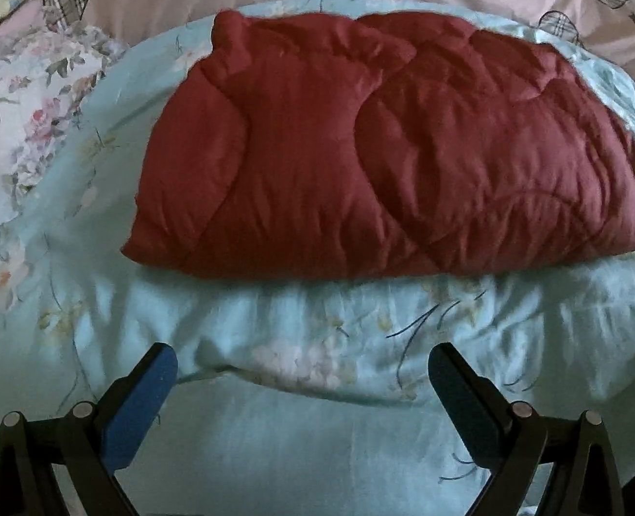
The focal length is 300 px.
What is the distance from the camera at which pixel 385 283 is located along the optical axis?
0.206 metres

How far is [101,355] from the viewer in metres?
0.182

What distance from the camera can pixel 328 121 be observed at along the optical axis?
0.524 ft

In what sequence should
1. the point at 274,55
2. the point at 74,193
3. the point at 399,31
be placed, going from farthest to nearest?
the point at 74,193 > the point at 399,31 > the point at 274,55

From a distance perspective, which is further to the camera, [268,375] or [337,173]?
[268,375]

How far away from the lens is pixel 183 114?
0.597 feet

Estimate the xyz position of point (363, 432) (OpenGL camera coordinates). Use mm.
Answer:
(28, -101, -152)

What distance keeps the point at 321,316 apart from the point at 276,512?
0.424 feet

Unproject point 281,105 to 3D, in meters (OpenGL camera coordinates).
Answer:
(-0.021, 0.094, -0.168)

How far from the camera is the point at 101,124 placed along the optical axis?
336 mm

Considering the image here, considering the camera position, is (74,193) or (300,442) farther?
(74,193)

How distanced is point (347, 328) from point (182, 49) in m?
0.515

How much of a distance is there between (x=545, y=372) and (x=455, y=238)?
0.460ft

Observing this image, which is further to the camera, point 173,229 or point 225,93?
point 225,93

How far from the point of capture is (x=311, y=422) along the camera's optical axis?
151mm

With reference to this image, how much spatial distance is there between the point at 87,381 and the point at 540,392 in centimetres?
35.0

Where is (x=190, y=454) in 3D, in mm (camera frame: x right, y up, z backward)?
(-70, -111, -131)

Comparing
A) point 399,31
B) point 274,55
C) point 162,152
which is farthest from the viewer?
point 399,31

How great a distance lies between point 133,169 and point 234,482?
315 mm

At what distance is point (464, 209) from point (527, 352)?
0.132m

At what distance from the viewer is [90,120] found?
34.7 cm

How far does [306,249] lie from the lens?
0.160 m

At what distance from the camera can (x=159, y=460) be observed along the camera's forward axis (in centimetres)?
12.8
